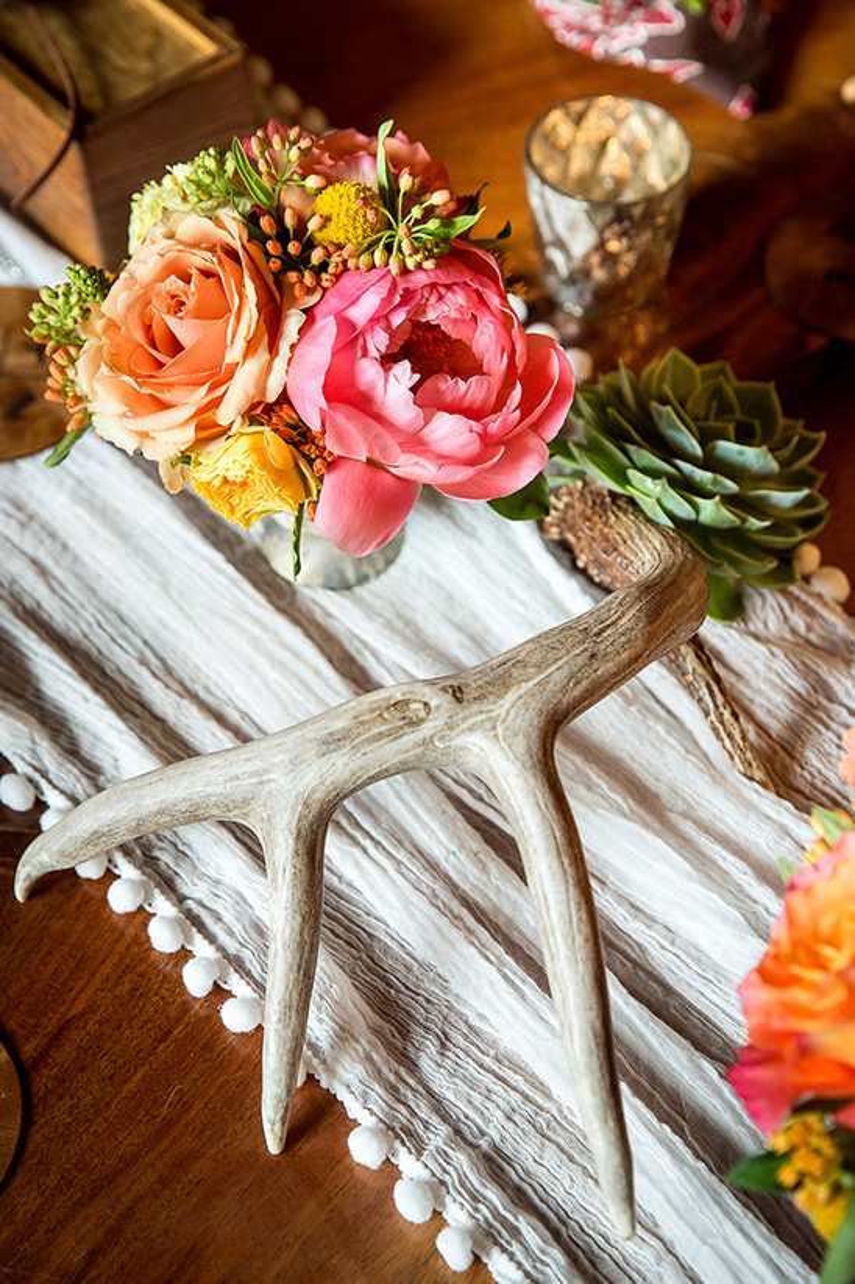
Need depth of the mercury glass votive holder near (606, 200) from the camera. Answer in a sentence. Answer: From where the picture was taken, the mercury glass votive holder near (606, 200) is about 0.645 m away.
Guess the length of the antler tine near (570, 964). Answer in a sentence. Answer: In the real world, the longest dimension of the antler tine near (570, 964) is about 0.143 m.
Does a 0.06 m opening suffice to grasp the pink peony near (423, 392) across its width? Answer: nope
